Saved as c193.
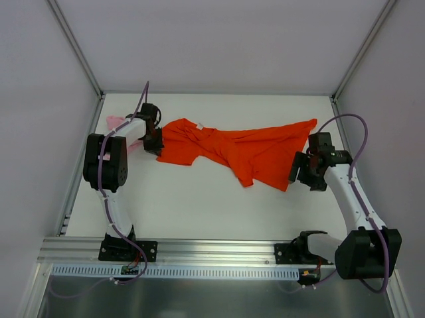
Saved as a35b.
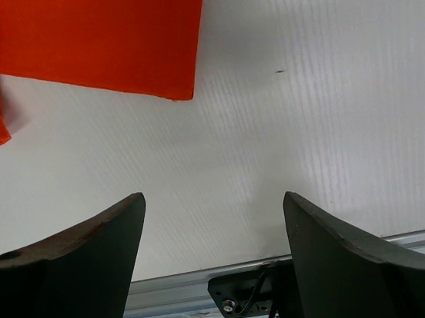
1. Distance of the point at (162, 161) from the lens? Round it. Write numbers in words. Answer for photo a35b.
twenty-four centimetres
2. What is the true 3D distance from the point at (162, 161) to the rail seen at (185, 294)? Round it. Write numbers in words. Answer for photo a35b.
eighteen centimetres
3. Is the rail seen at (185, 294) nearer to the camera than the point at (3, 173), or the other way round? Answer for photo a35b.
the point at (3, 173)
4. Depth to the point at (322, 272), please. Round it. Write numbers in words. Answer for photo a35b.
ten centimetres
